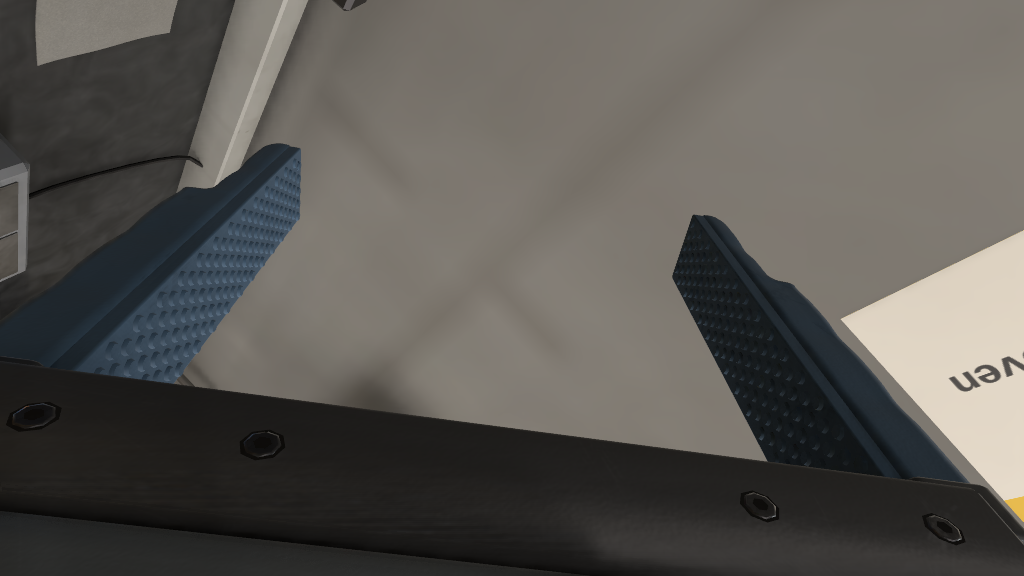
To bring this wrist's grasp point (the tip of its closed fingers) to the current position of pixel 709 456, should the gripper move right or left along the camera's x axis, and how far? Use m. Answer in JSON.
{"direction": "right", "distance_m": 0.031}

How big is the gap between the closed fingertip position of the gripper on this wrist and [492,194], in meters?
0.750

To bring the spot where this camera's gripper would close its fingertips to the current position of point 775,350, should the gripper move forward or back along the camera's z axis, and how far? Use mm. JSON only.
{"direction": "back", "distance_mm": 65}

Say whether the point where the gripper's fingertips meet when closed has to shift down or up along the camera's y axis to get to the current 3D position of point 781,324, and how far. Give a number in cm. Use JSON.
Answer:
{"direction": "down", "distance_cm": 3.2}

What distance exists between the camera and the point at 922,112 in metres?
0.626

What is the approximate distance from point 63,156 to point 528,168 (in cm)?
68.0

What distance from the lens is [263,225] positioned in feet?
0.556

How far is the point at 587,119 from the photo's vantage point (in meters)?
0.810

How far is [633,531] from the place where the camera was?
0.069 m

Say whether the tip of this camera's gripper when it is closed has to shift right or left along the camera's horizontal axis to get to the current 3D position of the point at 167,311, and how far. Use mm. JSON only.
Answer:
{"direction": "left", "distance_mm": 60}

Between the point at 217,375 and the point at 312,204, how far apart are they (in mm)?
824

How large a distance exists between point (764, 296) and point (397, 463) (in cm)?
11.7

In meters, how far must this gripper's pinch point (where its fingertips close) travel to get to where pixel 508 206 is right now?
0.743

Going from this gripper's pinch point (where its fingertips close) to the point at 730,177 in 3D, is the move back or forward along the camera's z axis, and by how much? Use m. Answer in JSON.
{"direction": "forward", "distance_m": 0.547}

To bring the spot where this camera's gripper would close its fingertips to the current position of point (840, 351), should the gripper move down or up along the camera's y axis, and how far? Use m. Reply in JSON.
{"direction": "down", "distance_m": 0.038}

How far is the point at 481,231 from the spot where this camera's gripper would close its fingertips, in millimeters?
792

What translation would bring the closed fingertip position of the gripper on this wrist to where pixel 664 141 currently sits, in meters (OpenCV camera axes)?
(0.192, -0.156, 0.566)

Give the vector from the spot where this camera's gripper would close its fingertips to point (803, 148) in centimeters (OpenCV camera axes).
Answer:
(32.7, -13.0, 49.1)

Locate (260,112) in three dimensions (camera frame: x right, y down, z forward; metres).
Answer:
(-0.428, -0.299, 1.075)

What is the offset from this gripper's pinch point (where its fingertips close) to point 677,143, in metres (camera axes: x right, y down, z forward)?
(0.206, -0.152, 0.559)
